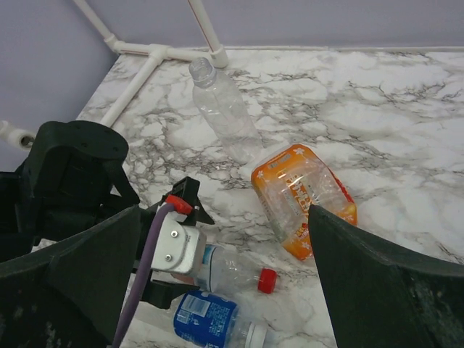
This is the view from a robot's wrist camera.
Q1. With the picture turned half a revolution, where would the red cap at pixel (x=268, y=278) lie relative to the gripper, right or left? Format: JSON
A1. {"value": "left"}

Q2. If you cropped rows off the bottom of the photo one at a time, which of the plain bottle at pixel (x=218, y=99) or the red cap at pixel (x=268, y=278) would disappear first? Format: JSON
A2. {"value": "the red cap"}

